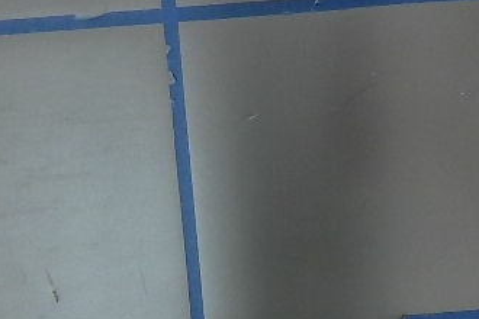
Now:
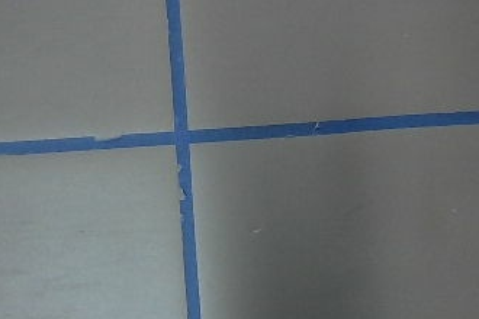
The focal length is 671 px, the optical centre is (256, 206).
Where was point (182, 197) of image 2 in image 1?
[171, 81]
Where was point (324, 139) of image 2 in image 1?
[324, 16]
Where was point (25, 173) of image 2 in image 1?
[2, 55]
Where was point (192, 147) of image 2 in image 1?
[181, 25]
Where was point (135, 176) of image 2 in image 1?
[121, 58]
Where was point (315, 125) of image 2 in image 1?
[315, 0]
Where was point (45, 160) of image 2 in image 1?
[23, 41]
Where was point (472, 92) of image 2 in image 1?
out of view
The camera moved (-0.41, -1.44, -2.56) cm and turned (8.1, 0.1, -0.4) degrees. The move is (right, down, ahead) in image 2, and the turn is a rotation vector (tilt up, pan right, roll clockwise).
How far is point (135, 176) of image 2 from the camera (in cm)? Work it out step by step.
Match in image 1: (121, 58)
Lens distortion: small
With the camera's turn undone = (121, 58) rotated by (-8.1, -0.1, 0.4) degrees = (123, 154)
Disparity in y = 154 - 176 = -22 px
Pixels from centre = 154 - 206 = -52 px
Depth = (focal length · move down - pixels from centre · move ahead) / disparity = (671 · (-1.44) - (-52) · (-2.56)) / (-22) = (-966.24 - 133.12) / (-22) = -1099.36 / (-22) = 50.0 cm
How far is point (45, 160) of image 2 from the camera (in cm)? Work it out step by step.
Match in image 1: (23, 41)
Lens distortion: small
With the camera's turn undone = (23, 41) rotated by (-8.1, -0.1, 0.4) degrees = (28, 137)
Disparity in y = 137 - 160 = -23 px
Pixels from centre = 137 - 206 = -69 px
Depth = (focal length · move down - pixels from centre · move ahead) / disparity = (671 · (-1.44) - (-69) · (-2.56)) / (-23) = (-966.24 - 176.64) / (-23) = -1142.88 / (-23) = 49.7 cm
